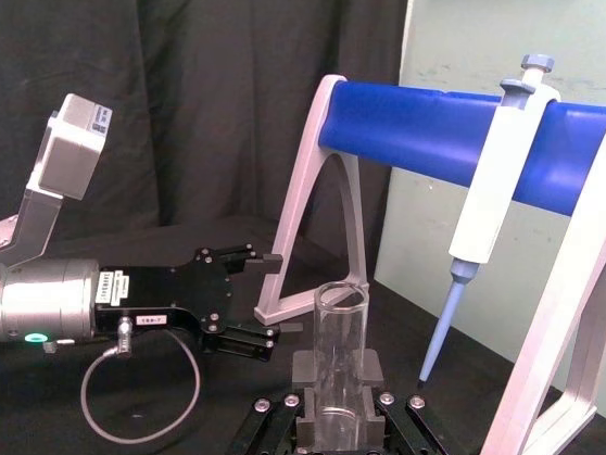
How far is the surface at (169,81) from the test tube at (338,342)? Answer in a sentence. Answer: I'd say 0.647 metres.
